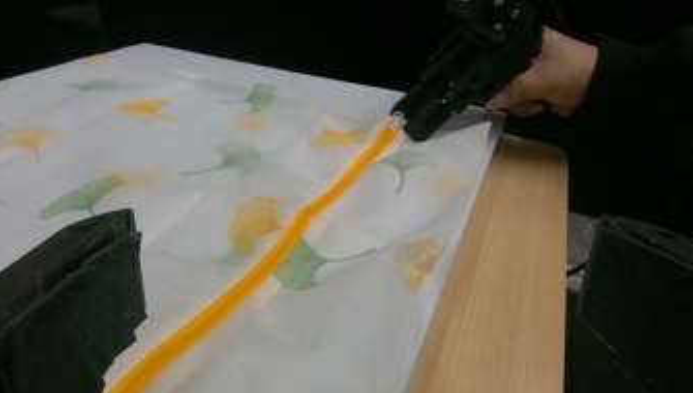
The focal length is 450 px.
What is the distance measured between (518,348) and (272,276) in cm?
13.5

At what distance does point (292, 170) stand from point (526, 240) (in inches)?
6.97

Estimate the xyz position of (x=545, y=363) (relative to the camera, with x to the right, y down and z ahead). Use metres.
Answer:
(0.101, 0.085, 0.231)

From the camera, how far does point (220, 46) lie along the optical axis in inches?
34.61

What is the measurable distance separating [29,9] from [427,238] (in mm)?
1886

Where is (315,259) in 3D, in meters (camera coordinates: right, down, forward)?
(-0.018, 0.037, 0.257)

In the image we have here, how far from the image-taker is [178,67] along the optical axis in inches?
21.04

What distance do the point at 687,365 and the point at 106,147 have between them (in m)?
0.369

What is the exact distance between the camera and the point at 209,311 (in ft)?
0.700

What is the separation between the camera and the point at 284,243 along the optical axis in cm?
26.5

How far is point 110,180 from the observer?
0.302m

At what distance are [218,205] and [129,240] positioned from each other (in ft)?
0.695

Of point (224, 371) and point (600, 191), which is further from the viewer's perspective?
point (600, 191)

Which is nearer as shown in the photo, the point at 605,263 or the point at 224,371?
the point at 605,263

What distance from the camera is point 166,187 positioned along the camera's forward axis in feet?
0.991

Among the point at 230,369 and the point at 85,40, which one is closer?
the point at 230,369

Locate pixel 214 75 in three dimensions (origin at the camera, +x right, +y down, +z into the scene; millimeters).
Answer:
(-156, -142, 520)

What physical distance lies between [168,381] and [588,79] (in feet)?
1.298

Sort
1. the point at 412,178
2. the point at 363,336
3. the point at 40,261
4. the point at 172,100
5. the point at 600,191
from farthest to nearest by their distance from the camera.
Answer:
the point at 600,191
the point at 172,100
the point at 412,178
the point at 363,336
the point at 40,261

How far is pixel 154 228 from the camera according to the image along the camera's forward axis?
262mm

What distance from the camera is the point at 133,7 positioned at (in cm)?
96.0

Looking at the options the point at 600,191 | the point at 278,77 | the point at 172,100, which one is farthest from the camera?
the point at 600,191

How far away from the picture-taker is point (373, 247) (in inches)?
10.72
